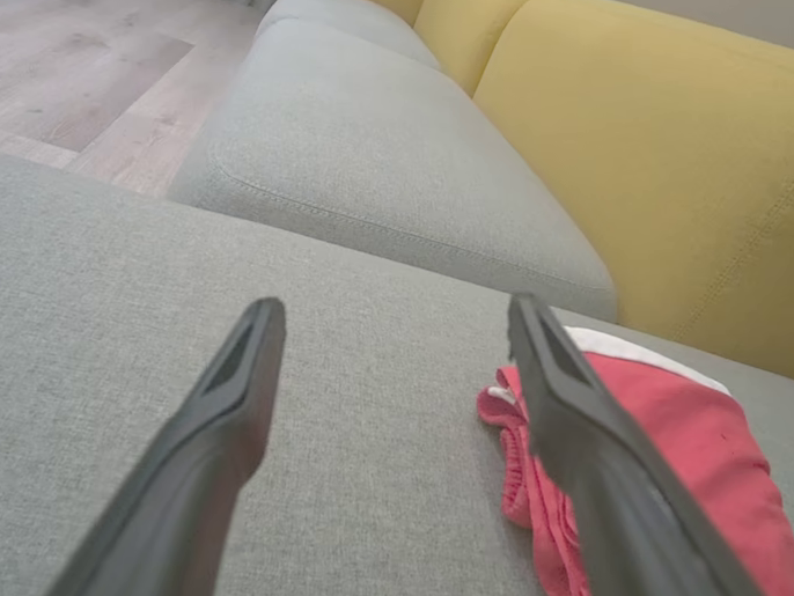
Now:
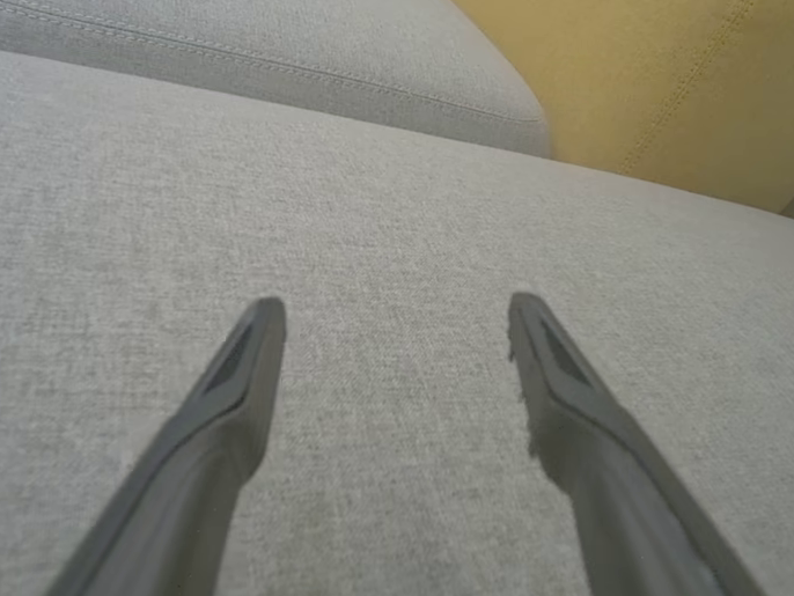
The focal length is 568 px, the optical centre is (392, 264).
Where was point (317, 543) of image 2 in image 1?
[435, 470]
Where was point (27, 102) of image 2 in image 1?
[300, 263]
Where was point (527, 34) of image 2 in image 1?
[606, 220]
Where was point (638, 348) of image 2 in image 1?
hidden
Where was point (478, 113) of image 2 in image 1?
[557, 281]
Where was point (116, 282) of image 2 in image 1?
[353, 356]
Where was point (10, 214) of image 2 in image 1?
[308, 320]
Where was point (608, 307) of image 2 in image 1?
hidden
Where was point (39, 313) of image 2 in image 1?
[326, 363]
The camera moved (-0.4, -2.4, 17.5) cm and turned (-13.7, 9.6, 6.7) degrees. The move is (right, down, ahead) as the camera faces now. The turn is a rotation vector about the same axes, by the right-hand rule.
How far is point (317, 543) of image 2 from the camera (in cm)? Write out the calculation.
Same point in image 1: (435, 470)
Lens distortion: small
Without the rotation = (435, 470) rotated by (13.7, -9.6, -6.7) degrees = (354, 325)
Disparity in y = 325 − 543 = -218 px
Pixels from centre = 325 − 264 = 61 px
Depth = (focal length × move down − pixels from centre × move ahead) ÷ disparity = (568 × (-2.4) − 61 × 17.5) ÷ (-218) = (-1363.2 − 1067.5) ÷ (-218) = -2430.7 ÷ (-218) = 11.1 cm
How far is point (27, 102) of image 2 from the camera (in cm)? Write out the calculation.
Same point in image 1: (300, 263)
Lens distortion: small
Without the rotation = (300, 263) rotated by (13.7, -9.6, -6.7) degrees = (187, 139)
Disparity in x = 187 − 27 = 160 px
Pixels from centre = 187 − 392 = -205 px
Depth = (focal length × move right − pixels from centre × move ahead) ÷ disparity = (568 × (-0.4) − (-205) × 17.5) ÷ 160 = (-227.2 − (-3587.5)) ÷ 160 = 3360.3 ÷ 160 = 21.0 cm
